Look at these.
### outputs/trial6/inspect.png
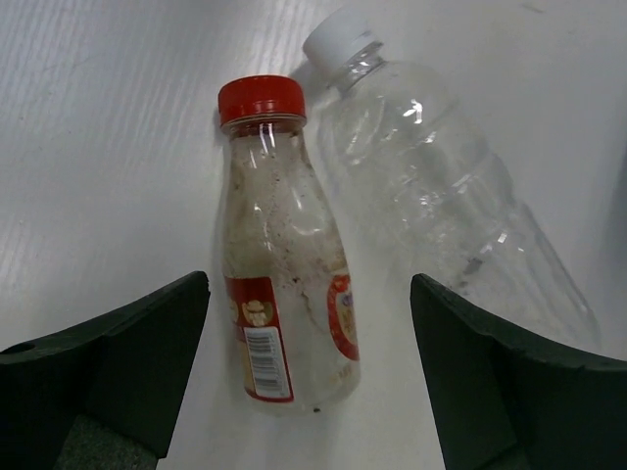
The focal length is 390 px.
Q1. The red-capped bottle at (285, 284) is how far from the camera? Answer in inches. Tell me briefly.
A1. About 6.5 inches.

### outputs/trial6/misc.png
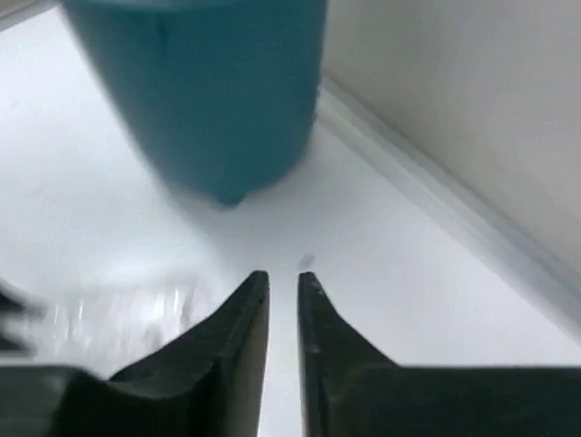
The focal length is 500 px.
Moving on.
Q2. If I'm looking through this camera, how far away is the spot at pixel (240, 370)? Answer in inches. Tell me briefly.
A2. About 3.7 inches from the camera.

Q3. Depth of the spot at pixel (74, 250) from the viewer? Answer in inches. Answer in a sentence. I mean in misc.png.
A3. The spot at pixel (74, 250) sits about 21.0 inches away.

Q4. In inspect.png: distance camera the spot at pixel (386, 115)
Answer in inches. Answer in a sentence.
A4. The depth is 8.3 inches.

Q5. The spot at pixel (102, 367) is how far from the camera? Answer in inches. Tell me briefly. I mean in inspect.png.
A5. Estimated at 3.1 inches.

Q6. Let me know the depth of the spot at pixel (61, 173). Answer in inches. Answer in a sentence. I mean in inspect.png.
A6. I'd say 7.1 inches.

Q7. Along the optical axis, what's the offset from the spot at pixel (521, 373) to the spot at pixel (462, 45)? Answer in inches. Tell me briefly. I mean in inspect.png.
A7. Close to 6.5 inches.

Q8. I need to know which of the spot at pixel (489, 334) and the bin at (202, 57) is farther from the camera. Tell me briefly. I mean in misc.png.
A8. Probably the spot at pixel (489, 334).

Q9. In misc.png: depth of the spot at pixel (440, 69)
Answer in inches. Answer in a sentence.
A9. That's 19.0 inches.

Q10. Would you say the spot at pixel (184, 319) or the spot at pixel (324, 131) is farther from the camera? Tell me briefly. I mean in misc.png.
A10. the spot at pixel (324, 131)

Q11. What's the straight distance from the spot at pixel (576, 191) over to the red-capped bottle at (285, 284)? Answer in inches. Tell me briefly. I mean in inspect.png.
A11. 8.7 inches

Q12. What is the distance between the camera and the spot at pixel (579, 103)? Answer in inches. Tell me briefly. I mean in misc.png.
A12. About 15.0 inches.

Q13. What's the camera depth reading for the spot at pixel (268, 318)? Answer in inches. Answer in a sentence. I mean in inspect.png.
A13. It's 6.3 inches away.

